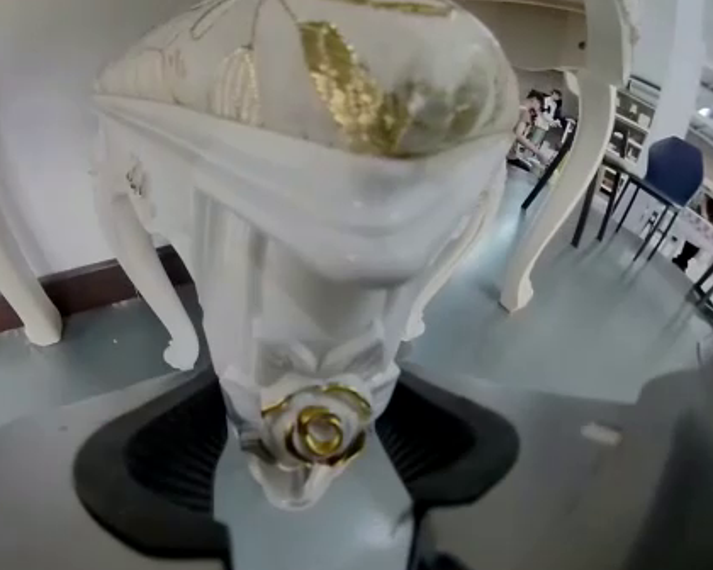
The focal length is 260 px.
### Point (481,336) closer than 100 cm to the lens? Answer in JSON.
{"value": true}

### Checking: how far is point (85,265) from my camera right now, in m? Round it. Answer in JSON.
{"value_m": 0.31}

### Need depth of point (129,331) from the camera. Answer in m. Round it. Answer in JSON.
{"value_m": 0.36}

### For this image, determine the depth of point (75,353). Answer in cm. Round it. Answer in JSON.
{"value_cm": 29}

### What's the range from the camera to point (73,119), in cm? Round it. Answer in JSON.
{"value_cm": 17}

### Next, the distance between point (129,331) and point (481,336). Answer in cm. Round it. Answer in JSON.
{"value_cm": 74}

